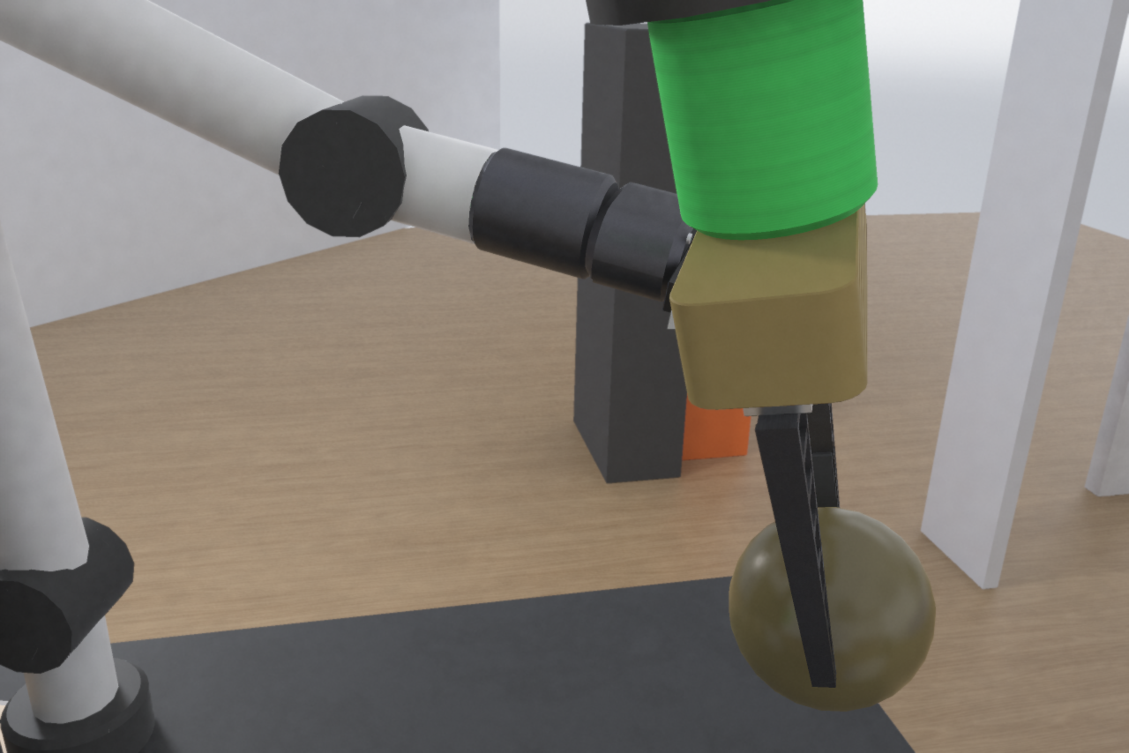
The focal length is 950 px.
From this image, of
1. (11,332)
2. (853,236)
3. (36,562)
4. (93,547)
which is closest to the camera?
(853,236)

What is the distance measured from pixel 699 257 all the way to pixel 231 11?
4079 millimetres

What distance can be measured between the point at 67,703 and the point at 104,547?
0.09 metres

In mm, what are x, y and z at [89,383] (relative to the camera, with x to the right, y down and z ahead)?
(-1472, 21, 2956)

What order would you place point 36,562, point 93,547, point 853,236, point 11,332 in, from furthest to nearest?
point 93,547
point 36,562
point 11,332
point 853,236

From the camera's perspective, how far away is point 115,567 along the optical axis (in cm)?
55.1

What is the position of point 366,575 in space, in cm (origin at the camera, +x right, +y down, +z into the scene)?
(-42.1, 42.3, 202.7)

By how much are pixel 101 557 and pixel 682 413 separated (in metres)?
1.93

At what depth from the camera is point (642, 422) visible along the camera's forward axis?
2.38m

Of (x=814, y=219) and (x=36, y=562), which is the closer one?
(x=814, y=219)

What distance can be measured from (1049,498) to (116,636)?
216.6 centimetres

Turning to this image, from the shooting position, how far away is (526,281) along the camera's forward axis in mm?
4084

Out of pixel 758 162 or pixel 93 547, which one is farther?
pixel 93 547

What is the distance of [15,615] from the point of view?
0.51m

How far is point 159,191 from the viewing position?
3722 millimetres

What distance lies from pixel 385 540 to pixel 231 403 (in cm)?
94.4

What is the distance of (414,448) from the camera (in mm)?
2588

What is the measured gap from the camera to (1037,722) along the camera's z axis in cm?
165.8

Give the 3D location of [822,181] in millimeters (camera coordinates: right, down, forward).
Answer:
(63, -47, 232)

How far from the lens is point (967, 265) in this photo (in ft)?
14.72

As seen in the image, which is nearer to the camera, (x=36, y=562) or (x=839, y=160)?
(x=839, y=160)

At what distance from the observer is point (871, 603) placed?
0.949 feet

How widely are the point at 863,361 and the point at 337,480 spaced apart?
7.560 ft
